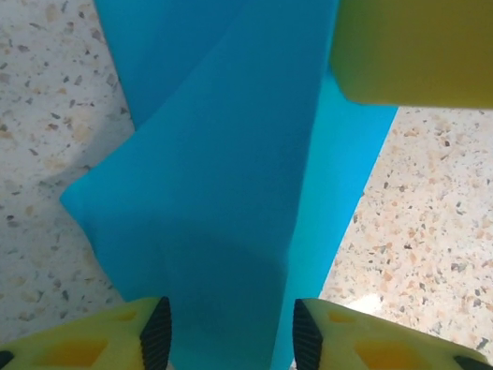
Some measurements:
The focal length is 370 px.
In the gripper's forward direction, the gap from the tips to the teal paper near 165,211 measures 0.015 m.
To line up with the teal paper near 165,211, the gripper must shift left.
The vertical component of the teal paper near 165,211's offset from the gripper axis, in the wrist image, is 0.022 m up.
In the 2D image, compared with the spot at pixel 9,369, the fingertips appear higher.
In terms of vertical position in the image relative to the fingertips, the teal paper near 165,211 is further up.
